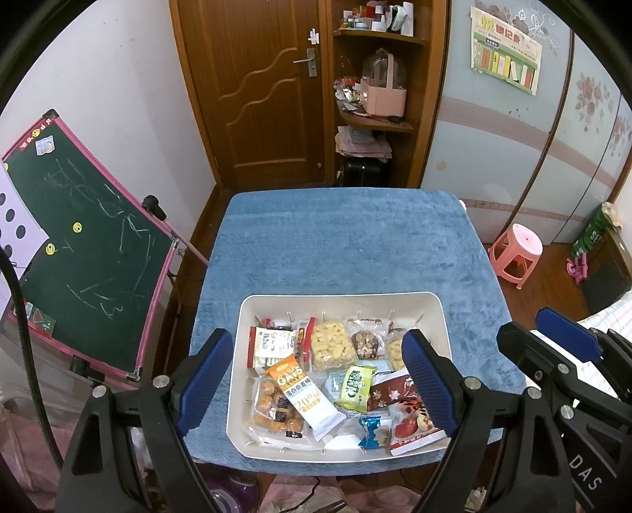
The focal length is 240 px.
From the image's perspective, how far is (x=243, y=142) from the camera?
1.48 metres

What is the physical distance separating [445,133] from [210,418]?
1189 mm

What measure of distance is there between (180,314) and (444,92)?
161.5 centimetres

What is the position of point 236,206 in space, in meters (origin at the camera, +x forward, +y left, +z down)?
(0.623, 0.211, -0.167)

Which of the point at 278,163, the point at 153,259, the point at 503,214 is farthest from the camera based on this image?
the point at 278,163

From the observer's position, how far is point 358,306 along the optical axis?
0.38 meters

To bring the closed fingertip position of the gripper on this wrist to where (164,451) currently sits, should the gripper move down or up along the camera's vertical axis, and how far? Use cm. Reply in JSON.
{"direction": "down", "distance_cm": 1.7}

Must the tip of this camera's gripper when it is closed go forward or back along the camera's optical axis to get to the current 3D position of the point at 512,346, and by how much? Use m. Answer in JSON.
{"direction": "back", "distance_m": 0.041}

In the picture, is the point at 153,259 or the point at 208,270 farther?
the point at 153,259

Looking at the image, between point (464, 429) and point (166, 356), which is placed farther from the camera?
point (166, 356)

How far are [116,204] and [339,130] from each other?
4.131ft

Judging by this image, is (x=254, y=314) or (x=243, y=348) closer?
(x=243, y=348)

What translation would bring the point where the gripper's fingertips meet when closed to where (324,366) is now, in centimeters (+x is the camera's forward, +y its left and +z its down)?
(20.2, -1.5, 10.8)

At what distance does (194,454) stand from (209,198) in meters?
1.68

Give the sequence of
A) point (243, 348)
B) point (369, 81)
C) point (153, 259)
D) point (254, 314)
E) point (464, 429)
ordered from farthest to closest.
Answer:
1. point (369, 81)
2. point (153, 259)
3. point (254, 314)
4. point (243, 348)
5. point (464, 429)

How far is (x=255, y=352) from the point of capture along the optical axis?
364 millimetres

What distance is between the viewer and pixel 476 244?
0.51m

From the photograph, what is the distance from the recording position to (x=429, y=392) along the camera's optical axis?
7.7 cm

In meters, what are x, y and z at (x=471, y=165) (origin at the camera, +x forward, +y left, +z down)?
(0.904, -0.750, -0.488)

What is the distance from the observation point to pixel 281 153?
5.152 ft

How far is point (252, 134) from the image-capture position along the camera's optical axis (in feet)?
4.71

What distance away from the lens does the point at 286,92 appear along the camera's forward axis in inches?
47.03

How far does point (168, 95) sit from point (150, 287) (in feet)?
3.62

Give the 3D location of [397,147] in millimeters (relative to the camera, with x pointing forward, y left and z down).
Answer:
(1068, -422, -609)

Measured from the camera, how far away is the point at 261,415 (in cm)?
29.1

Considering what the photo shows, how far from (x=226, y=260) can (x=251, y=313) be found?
185mm

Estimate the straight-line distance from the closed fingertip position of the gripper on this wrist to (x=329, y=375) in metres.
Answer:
0.25
